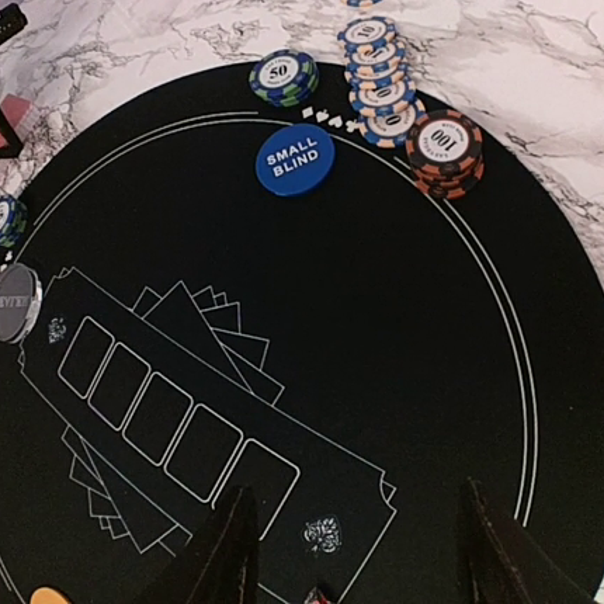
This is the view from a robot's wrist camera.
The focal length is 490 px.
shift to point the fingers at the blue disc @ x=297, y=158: Left: 3 centimetres, up: 2 centimetres
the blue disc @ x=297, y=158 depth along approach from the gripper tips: 22 centimetres
